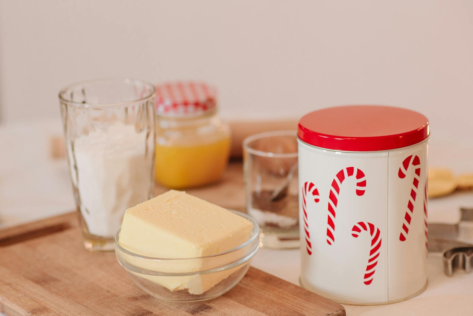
> Judging by depth only, is the block of butter nearer to the viewer than the wooden rolling pin?
A: No
B: Yes
B
> Is the tall drinking glass at column 109, row 152 set back farther from the camera than the clear glass bowl?
A: Yes
B: No
A
> At what distance from the camera does the candy cane tin appear?
A: 24.6 in
B: 46.3 in
A
> How far is the red metal lid at column 363, row 128 from me, looking through this camera?
A: 11.5 in
B: 5.4 in
C: 24.8 in
D: 2.5 in
C
> What distance separates the clear glass bowl at column 190, row 270 from the tall drinking glass at column 109, row 152?
A: 2.5 in
B: 4.1 in
C: 6.7 in
D: 1.5 in
C
